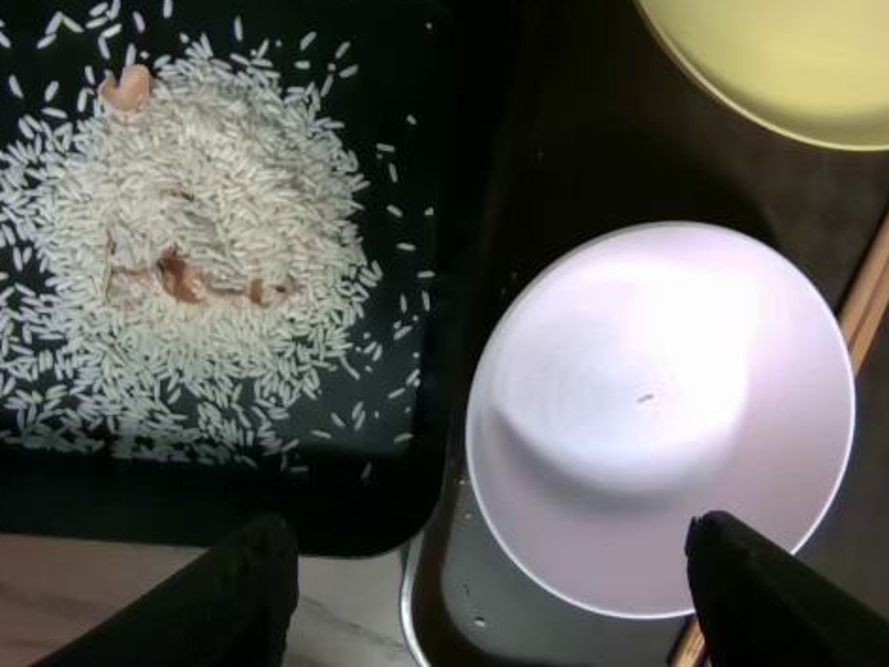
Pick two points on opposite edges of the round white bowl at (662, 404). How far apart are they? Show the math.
True size ≈ 12.0 cm
Opposite edges: (483, 516), (831, 317)
Size in the image = √((831 − 483)² + (516 − 317)²) = 401 px
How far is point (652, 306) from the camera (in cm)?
21.7
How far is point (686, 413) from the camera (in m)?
0.23
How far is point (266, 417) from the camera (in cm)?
21.0
